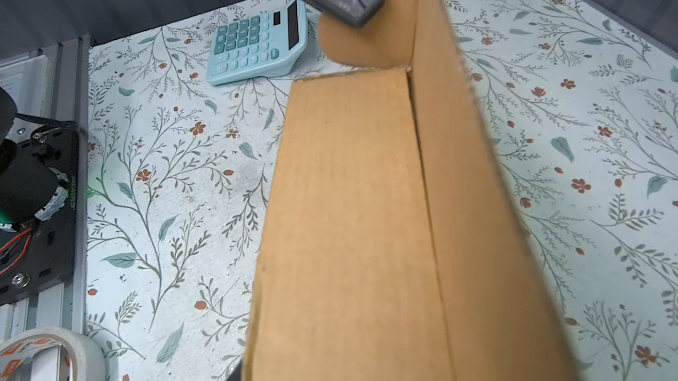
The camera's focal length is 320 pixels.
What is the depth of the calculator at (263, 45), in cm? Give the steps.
Physical span ≈ 14.1 cm
Opposite edges: (208, 64), (306, 31)
Span in the image = √((306 − 208)² + (64 − 31)²) = 103 px
Depth = focal length × physical span ÷ span in the image = 320 × 14.1 ÷ 103 = 43.8 cm
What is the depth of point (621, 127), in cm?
35.2
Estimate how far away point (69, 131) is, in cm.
39.6
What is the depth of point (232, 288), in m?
0.29
